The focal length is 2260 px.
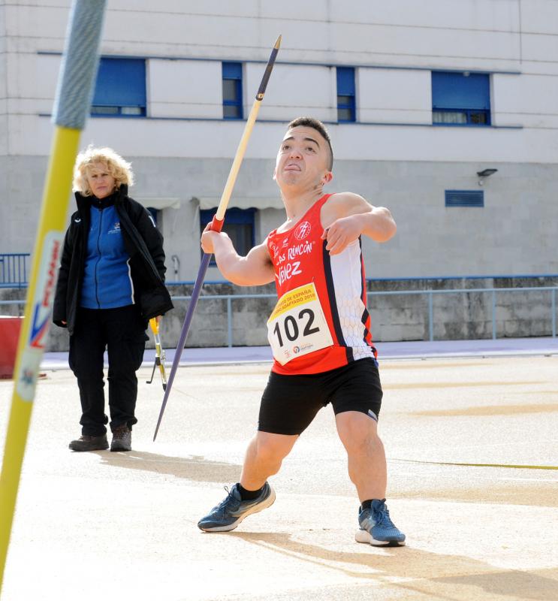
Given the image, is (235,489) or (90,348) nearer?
(235,489)

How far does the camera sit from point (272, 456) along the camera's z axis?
859 cm

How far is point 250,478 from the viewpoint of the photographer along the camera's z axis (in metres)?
8.76

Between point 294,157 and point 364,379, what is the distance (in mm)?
1132

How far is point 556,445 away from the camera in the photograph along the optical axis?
14.2 m

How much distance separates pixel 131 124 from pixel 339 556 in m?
41.1

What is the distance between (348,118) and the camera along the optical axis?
171 ft

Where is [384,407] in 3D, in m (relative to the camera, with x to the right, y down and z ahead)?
(0.89, 0.91, 19.16)

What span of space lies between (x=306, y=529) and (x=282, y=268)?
3.34 ft

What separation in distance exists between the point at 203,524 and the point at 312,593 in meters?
2.26

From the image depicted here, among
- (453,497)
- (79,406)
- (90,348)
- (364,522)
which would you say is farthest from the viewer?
(79,406)

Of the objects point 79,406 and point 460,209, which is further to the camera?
point 460,209

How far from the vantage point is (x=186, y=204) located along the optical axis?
1918 inches

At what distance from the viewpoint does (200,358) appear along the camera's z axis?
33359 mm

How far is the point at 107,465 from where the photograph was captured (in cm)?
1270

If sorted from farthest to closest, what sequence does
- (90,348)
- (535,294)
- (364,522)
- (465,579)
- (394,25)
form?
1. (394,25)
2. (535,294)
3. (90,348)
4. (364,522)
5. (465,579)

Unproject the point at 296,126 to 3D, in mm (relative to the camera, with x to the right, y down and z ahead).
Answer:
(70, -705, 9166)

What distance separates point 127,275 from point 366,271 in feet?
122

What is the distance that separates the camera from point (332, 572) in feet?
23.1

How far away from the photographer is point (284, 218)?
5008 centimetres

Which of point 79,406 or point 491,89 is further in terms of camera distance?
point 491,89

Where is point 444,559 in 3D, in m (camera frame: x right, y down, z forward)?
(0.54, 0.84, 7.38)

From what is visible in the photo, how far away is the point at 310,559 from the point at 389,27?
148ft
